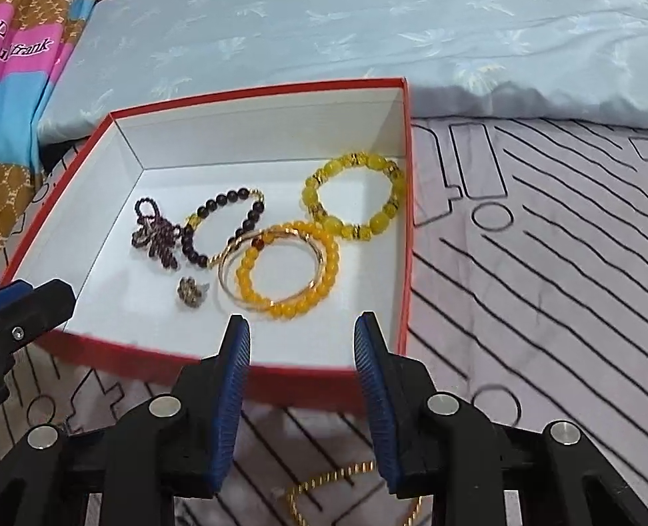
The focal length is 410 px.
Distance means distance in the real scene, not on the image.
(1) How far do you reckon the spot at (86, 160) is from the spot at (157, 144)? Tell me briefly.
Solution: My estimate is 6.2 centimeters.
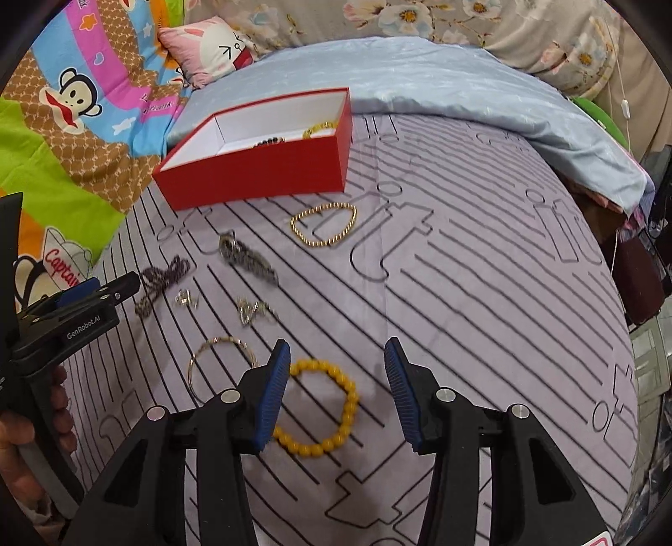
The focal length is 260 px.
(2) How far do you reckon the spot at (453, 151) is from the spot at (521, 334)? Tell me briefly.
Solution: My estimate is 24.2 centimeters.
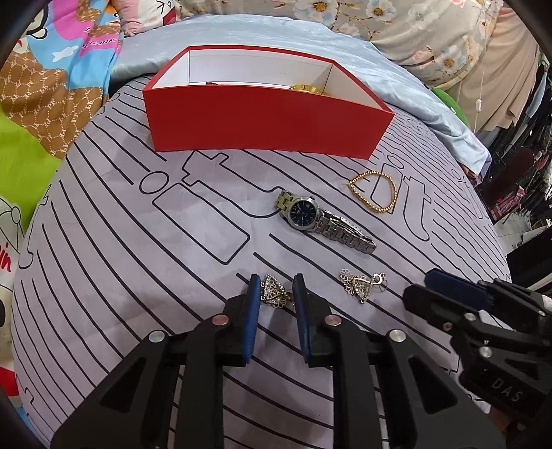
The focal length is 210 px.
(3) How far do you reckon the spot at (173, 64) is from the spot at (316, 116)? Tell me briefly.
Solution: My estimate is 17.5 centimeters.
